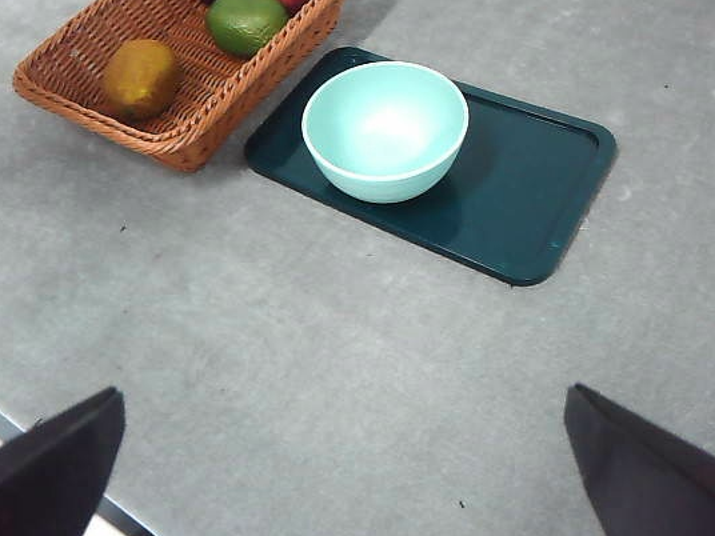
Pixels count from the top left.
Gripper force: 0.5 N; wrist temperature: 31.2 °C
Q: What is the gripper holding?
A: The gripper isn't holding anything.
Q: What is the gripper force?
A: The gripper force is 0.5 N.
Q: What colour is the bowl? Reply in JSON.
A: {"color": "light mint green"}
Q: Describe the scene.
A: A bowl sits on a dark rectangular tray on a grey surface. Beside it, a woven brown basket holds some fruit. Two dark gripper fingers show at the lower corners.
Q: What depth does the camera see point <543, 88> at, in centimetres? No need to be exact. Answer in JSON.
A: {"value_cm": 52}
Q: Estimate the camera's range to the green fruit at <246, 22>. In centimetres, please. No need to be exact. Answer in JSON.
A: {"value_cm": 51}
Q: The dark tray at <535, 182> — depth, in centimetres? No need to be exact. Answer in JSON.
A: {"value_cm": 46}
Q: Would point <548, 262> be farther from the viewpoint than the bowl at <386, 128>? Answer in JSON.
A: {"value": false}
